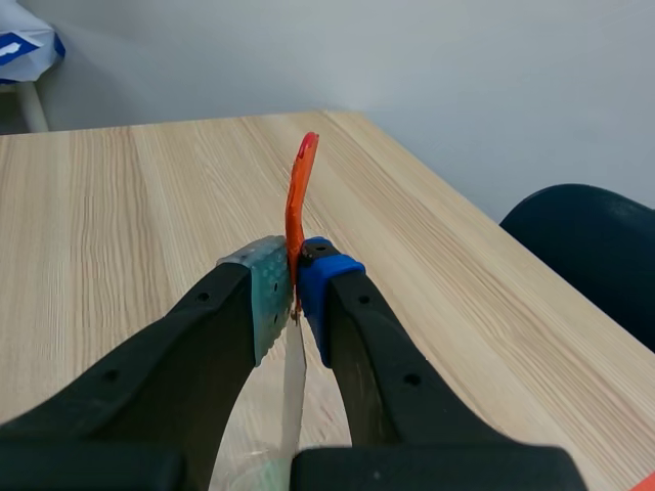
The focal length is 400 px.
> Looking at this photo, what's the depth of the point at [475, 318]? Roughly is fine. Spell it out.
thirty-eight centimetres
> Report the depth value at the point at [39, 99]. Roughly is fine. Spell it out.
eighty-three centimetres
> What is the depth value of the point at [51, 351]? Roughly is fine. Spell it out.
thirty-one centimetres
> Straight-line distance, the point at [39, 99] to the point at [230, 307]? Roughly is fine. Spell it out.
one hundred centimetres
